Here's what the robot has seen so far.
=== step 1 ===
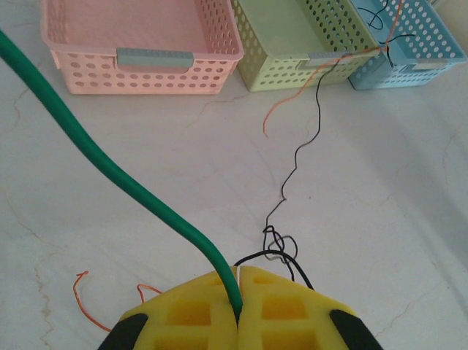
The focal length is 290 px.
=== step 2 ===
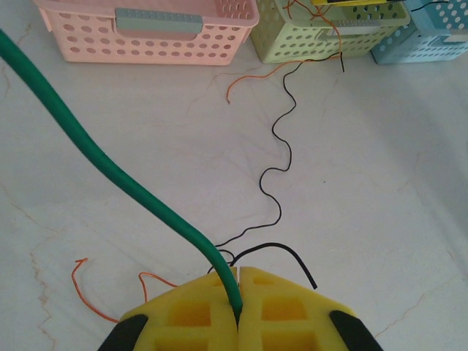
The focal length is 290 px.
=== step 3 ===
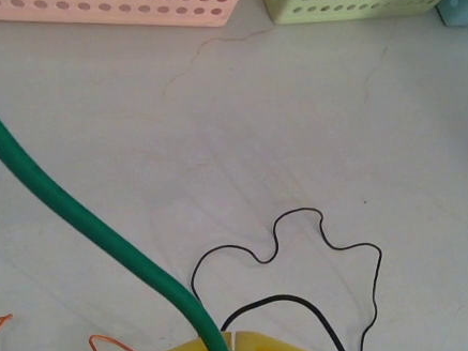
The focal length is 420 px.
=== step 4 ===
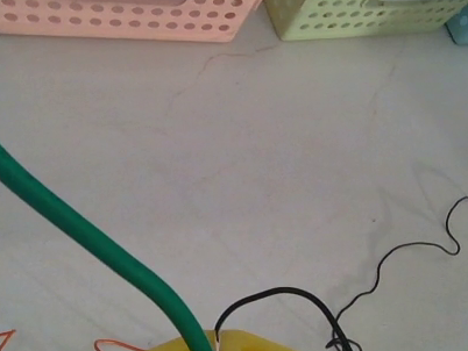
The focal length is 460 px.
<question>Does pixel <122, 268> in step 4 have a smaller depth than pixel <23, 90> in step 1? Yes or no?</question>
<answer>Yes</answer>
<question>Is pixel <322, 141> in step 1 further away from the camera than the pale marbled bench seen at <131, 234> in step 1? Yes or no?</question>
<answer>Yes</answer>
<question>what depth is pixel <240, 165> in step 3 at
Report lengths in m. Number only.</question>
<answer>0.331</answer>
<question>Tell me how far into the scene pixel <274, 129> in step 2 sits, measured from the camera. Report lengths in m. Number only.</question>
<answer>0.364</answer>
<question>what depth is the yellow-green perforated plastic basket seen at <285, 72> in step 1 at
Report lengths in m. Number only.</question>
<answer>0.403</answer>
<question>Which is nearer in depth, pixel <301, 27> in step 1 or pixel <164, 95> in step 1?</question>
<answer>pixel <164, 95> in step 1</answer>
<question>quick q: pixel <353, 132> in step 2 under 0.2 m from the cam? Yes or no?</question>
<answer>No</answer>
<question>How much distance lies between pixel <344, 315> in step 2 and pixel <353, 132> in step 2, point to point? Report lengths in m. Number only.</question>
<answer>0.380</answer>
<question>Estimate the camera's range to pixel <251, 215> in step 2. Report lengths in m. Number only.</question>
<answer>0.318</answer>
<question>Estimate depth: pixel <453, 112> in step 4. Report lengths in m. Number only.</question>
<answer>0.460</answer>
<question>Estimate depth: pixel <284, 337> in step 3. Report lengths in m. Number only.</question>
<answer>0.294</answer>
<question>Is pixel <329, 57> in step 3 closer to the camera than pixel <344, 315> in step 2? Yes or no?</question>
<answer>No</answer>
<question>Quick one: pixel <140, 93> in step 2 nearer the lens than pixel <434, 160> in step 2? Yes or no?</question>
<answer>Yes</answer>
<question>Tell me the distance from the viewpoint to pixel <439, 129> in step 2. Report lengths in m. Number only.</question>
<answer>0.462</answer>
